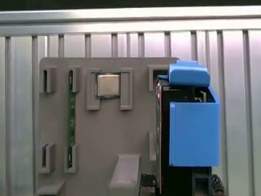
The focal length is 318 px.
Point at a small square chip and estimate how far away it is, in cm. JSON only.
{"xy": [108, 84], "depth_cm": 45.2}
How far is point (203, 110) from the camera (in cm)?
12.5
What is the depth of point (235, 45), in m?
0.480
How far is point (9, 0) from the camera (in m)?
1.264
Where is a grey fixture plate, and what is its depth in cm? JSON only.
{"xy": [86, 137], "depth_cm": 45.6}
